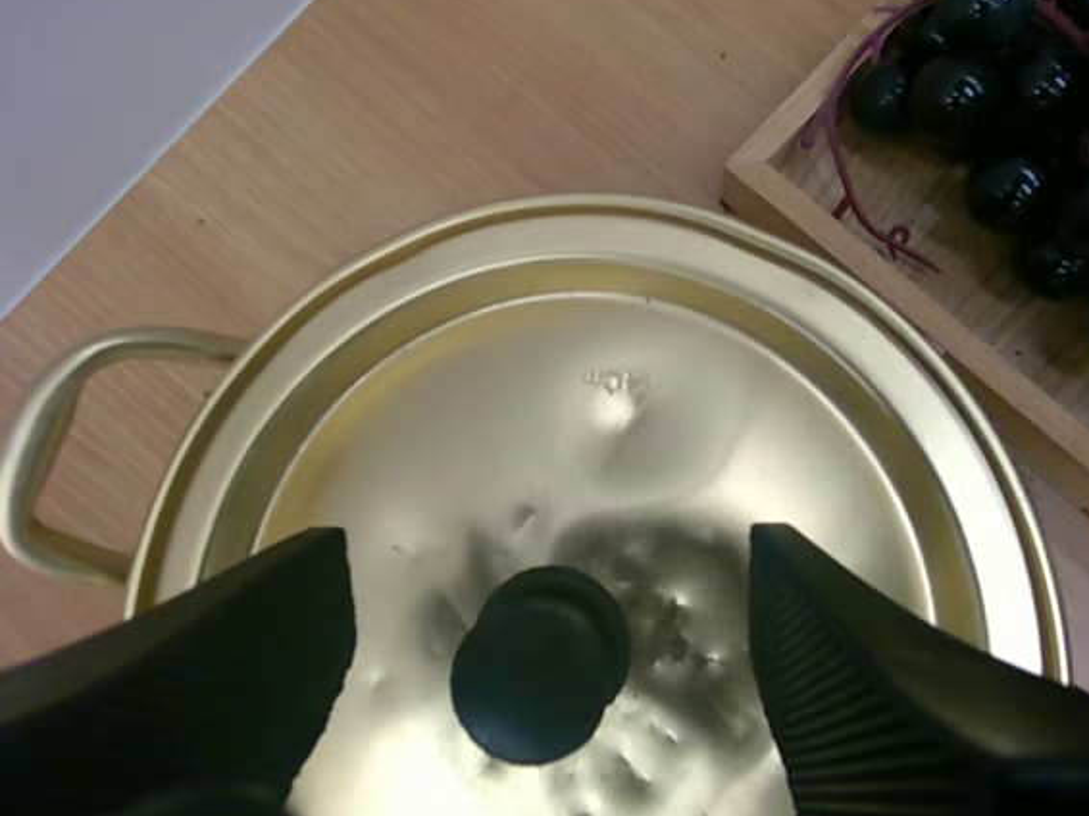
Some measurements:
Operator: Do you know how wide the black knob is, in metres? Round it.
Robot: 0.02m.
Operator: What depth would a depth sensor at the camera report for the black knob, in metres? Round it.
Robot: 0.11m.
